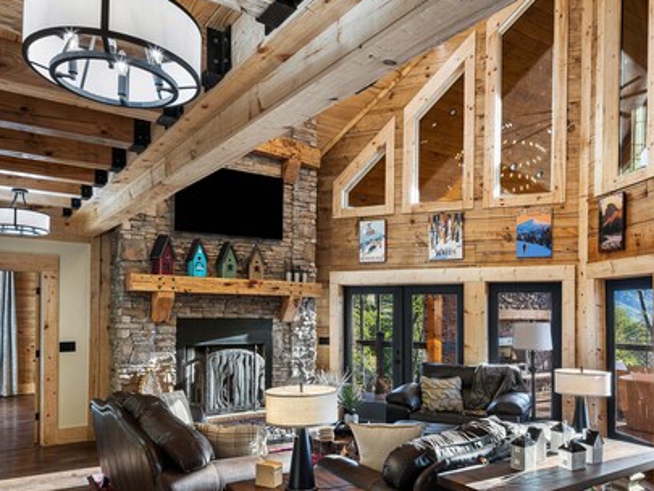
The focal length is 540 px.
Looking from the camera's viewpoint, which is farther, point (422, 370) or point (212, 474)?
point (422, 370)

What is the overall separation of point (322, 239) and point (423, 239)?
173cm

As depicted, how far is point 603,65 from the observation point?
5.99 metres

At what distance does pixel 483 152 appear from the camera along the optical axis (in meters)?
7.09

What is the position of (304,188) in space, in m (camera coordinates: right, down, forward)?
(-0.34, -0.85, 8.24)

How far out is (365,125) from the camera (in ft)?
27.2

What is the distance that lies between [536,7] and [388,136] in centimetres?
248

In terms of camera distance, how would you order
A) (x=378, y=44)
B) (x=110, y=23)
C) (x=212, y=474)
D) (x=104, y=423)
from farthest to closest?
(x=104, y=423) → (x=212, y=474) → (x=378, y=44) → (x=110, y=23)

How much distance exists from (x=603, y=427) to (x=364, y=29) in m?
5.49

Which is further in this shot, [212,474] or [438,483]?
[212,474]

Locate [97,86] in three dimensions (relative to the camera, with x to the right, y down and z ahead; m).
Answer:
(-0.83, -0.58, 2.04)

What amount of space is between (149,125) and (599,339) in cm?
508

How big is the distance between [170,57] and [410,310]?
6.30 metres

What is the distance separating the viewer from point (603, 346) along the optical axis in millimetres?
5869

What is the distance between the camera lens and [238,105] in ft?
9.24

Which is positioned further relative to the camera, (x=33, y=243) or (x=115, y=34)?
(x=33, y=243)

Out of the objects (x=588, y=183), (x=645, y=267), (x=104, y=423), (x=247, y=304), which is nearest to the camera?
(x=104, y=423)

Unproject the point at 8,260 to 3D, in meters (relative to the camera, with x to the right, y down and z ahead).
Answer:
(-3.69, 0.19, 6.44)

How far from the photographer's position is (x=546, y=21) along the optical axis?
691 centimetres

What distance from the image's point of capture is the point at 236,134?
2.84 m

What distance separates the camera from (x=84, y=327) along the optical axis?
22.3ft

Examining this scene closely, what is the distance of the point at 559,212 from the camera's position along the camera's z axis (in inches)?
251

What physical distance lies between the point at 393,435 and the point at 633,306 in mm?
3696
